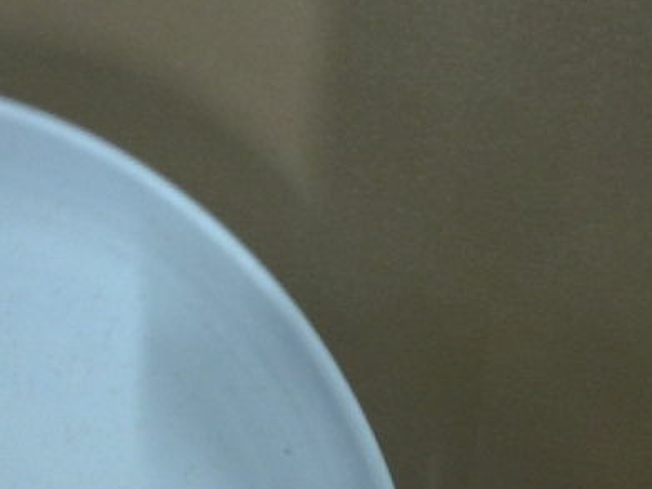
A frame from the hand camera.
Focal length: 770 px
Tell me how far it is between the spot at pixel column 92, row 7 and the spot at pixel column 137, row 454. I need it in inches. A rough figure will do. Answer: 4 inches
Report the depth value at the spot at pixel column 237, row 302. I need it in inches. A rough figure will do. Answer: 6 inches
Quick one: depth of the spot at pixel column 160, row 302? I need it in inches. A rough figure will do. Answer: 7 inches
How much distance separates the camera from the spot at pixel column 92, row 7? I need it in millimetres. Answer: 169 millimetres
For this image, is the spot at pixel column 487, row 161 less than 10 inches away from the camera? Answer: Yes
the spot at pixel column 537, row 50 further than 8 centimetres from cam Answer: Yes
